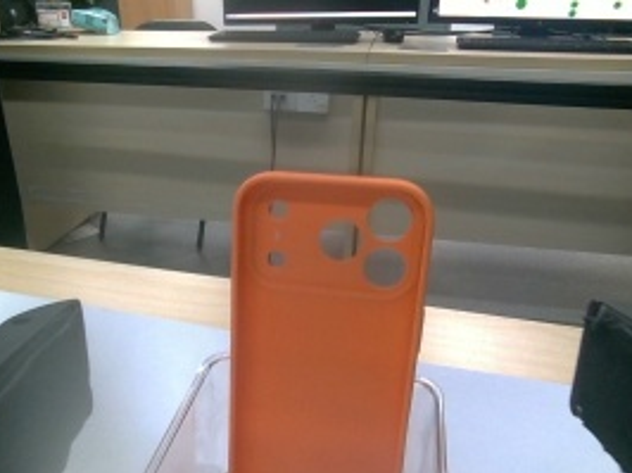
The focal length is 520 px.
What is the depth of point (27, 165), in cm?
160.3
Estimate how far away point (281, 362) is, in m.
0.219
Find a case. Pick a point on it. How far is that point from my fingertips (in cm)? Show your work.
Where the fingertips would meet: at (324, 314), depth ≈ 11.2 cm
Case: at (331, 231), depth ≈ 20.1 cm
Ahead = object depth − fingertip depth = 20.1 − 11.2 = 8.9 cm
Right of the fingertips ≈ 1.0 cm
Down from the fingertips ≈ -2.7 cm
Straight-line distance = √(ahead² + right² + down²) = √(8.9² + 1.0² + (-2.7)²) = 9.4 cm
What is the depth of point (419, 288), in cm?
20.1
